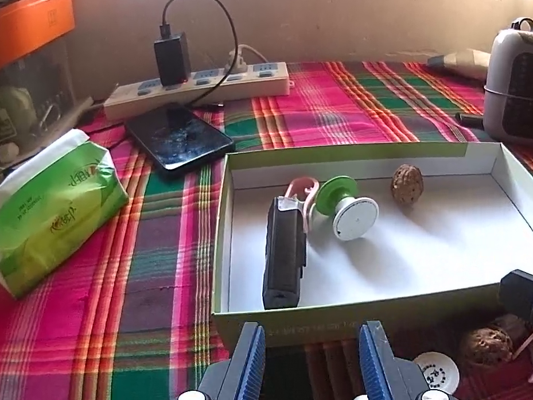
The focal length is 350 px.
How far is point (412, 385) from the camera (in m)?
0.09
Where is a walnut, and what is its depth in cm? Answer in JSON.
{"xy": [408, 179], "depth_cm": 24.8}
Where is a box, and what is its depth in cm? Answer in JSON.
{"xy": [434, 259], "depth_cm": 23.0}
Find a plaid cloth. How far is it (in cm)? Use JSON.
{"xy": [115, 332], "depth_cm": 19.0}
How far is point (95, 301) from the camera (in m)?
0.20
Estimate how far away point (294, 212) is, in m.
0.21
